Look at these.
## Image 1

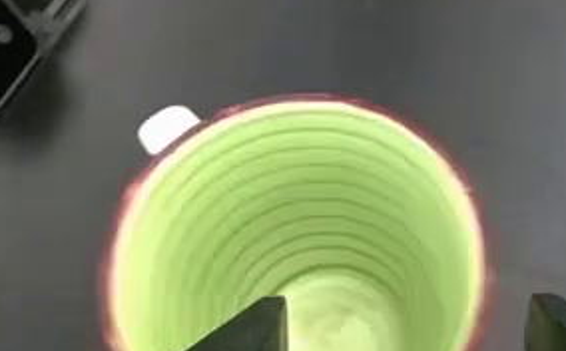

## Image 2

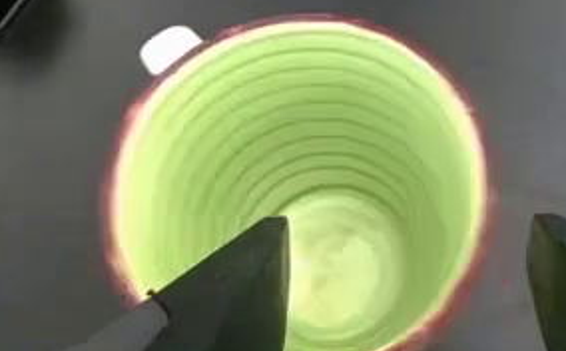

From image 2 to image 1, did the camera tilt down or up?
up

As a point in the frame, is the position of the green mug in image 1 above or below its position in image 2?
below

